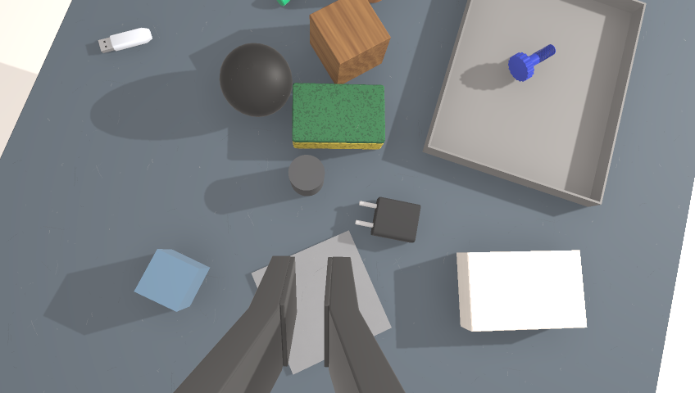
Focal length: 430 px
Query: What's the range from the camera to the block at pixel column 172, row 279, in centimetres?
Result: 36.3 cm
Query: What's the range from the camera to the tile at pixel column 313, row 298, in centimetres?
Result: 40.6 cm
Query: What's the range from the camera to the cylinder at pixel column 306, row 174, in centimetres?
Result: 38.7 cm
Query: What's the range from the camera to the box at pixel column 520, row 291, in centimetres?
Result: 39.3 cm
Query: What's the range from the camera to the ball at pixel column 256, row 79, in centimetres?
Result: 36.7 cm
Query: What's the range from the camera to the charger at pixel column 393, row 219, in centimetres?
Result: 40.6 cm
